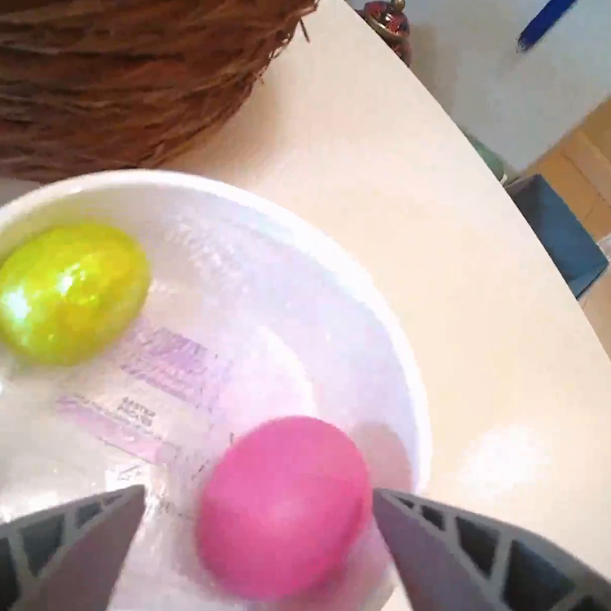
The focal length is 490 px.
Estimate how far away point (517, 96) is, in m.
1.17
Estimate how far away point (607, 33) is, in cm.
95.5
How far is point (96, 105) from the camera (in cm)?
15.2
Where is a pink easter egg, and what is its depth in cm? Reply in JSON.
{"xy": [281, 507], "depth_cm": 11.7}
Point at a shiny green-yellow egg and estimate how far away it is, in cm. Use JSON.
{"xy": [70, 292], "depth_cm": 12.0}
